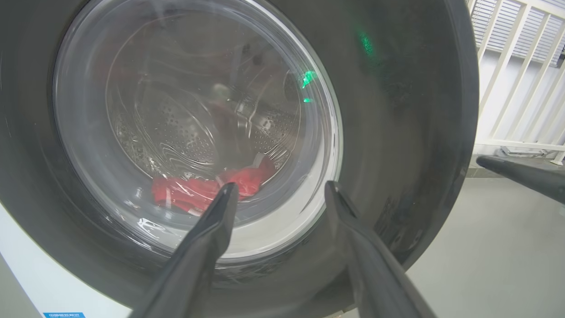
In this picture, how far from the camera is point (520, 300)?

~0.619m

Which of point (76, 294) or point (478, 278) is the shorter distance from the camera?

point (76, 294)

I need to know which of point (60, 285) and point (464, 277) is farther from the camera.

point (464, 277)

what's the real distance point (60, 285) to point (76, 294)

~0.027m

Say the depth of point (451, 286).

~0.654m

Is the separation between point (68, 47) and the camera under 0.4m? Write 1 for yes and 0 for no.

1

